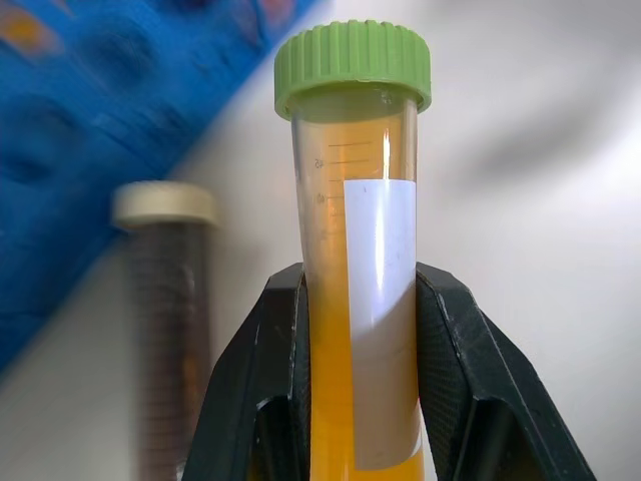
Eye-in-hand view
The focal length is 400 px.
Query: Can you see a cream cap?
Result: yes
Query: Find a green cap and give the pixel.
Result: x=355, y=62
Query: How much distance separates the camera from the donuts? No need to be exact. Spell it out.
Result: not in the image
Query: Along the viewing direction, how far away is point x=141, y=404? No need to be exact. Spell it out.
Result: thirteen centimetres
